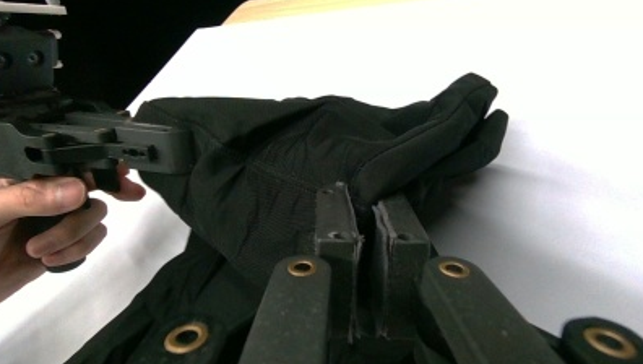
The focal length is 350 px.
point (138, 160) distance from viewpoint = 7.2 inches
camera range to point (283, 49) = 14.8 inches
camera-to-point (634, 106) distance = 5.9 inches
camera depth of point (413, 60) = 9.7 inches
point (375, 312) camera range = 3.4 inches
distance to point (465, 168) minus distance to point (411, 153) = 1.4 inches
